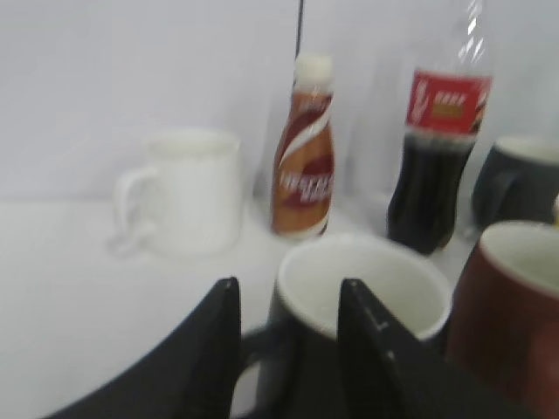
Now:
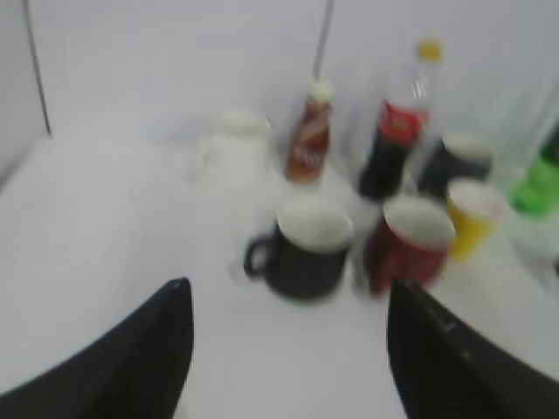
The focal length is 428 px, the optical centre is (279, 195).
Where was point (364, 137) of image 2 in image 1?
[376, 164]
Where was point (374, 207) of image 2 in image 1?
[424, 255]
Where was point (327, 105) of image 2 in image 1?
[328, 96]
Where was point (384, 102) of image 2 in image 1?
[418, 76]
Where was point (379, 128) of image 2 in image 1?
[414, 121]
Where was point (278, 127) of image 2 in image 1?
[251, 161]
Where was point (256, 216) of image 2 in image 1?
hidden
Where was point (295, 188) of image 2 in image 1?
[291, 242]
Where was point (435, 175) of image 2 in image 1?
[507, 192]
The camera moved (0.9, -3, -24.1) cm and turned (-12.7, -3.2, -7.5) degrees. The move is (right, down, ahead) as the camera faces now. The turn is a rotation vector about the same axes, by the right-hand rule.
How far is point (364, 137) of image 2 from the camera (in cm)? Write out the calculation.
Same point in image 1: (376, 164)
Lens distortion: small
Corrected for the turn = (376, 164) rotated by (12.7, 3.2, 7.5) degrees = (416, 80)
Parallax in y = 80 - 137 = -57 px
Pixels from centre = 80 - 195 = -115 px
Depth = (focal length · move down - pixels from centre · move ahead) / parallax = (428 · (-3) - (-115) · (-24.1)) / (-57) = (-1284 - 2771.5) / (-57) = -4055.5 / (-57) = 71.1 cm
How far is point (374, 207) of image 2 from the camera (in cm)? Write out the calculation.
Same point in image 1: (424, 255)
Lens distortion: small
Corrected for the turn = (424, 255) rotated by (12.7, 3.2, 7.5) degrees = (446, 180)
Parallax in x = 446 - 374 = 72 px
Pixels from centre = 446 - 279 = 167 px
Depth = (focal length · move right - pixels from centre · move ahead) / parallax = (428 · 0.9 - 167 · (-24.1)) / 72 = (385.2 - (-4024.7)) / 72 = 4409.9 / 72 = 61.2 cm
